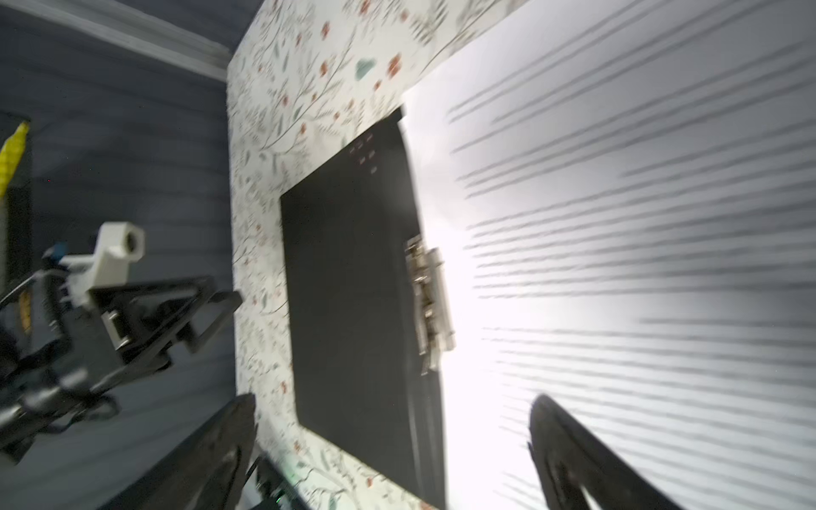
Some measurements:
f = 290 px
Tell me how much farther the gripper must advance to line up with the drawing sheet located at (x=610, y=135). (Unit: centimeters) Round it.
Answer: Around 9 cm forward.
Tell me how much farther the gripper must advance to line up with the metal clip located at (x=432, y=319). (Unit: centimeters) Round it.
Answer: Around 11 cm forward.
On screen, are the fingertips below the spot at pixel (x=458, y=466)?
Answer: No.
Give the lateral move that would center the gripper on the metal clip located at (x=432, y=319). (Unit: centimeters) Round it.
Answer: 3 cm right or so.
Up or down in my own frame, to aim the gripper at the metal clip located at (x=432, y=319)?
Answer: Move down.
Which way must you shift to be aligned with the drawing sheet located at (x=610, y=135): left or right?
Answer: For the drawing sheet located at (x=610, y=135), it's right.
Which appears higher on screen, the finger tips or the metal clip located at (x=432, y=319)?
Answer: The metal clip located at (x=432, y=319) is higher in the image.
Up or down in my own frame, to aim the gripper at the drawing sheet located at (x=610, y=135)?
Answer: It's up in the gripper's frame.
